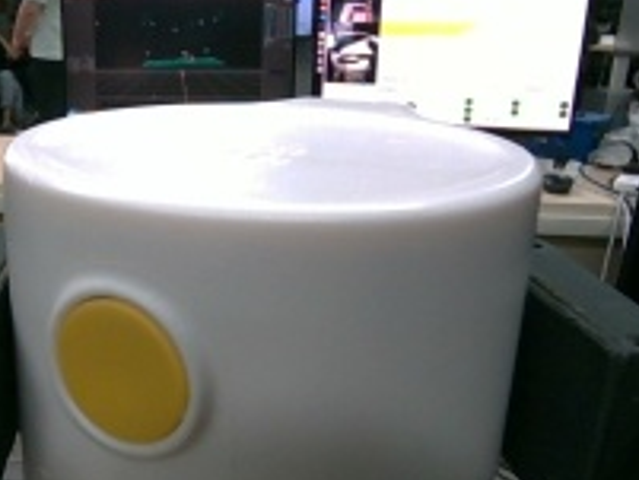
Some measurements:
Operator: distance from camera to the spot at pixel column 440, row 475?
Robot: The depth is 6.6 cm.
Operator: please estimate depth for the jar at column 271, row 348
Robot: It's roughly 5.5 cm from the lens.
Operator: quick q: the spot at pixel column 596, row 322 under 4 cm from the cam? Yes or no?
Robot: no
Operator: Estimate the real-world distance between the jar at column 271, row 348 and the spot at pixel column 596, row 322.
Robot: I get 3.9 cm.
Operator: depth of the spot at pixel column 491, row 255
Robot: About 6.4 cm from the camera.
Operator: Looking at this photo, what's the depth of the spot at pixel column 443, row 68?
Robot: 170.8 cm from the camera.
